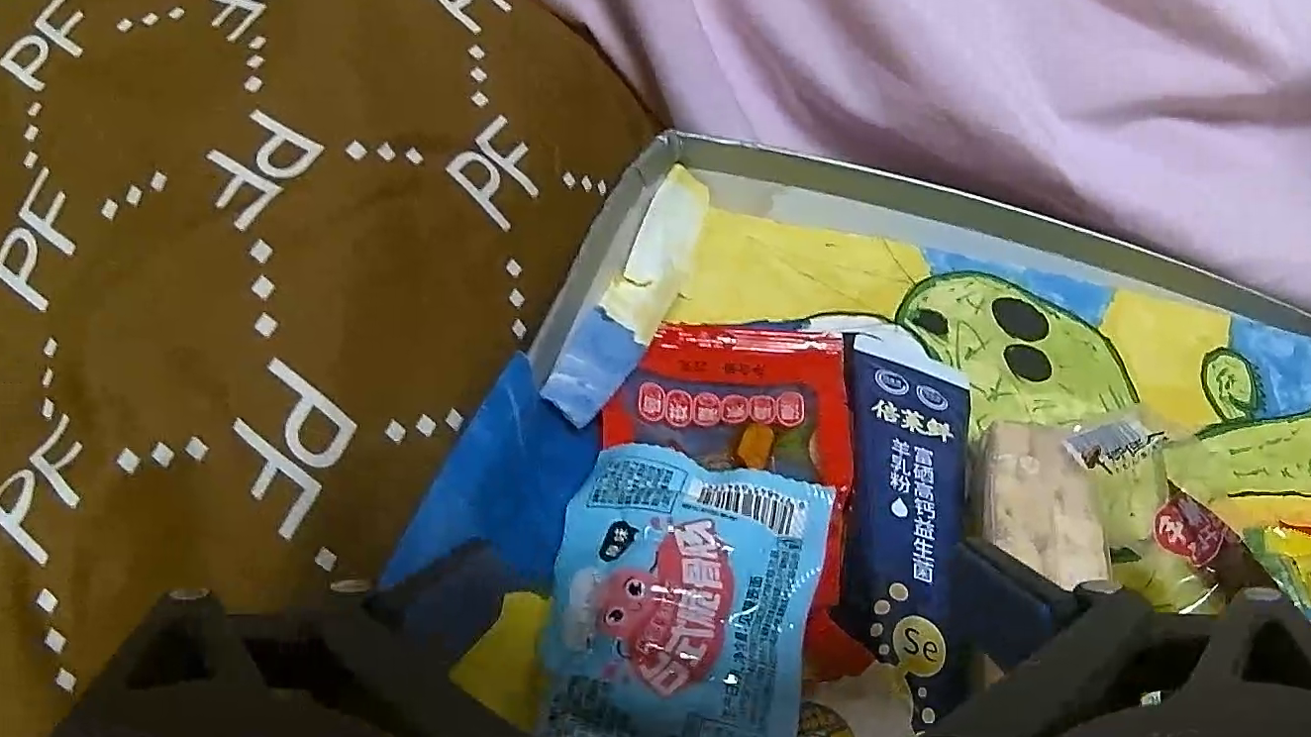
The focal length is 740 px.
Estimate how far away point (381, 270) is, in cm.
16.9
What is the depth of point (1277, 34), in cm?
26.5
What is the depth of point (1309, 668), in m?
0.065
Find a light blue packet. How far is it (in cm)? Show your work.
Pixel: (682, 573)
Edges: (554, 596), (802, 636)
Span in pixels = sqrt((802 - 554)**2 + (636 - 596)**2) = 251 px
Physical span ~ 5.9 cm
Depth = focal length * physical span / span in pixels = 740 * 5.9 / 251 = 17.4 cm
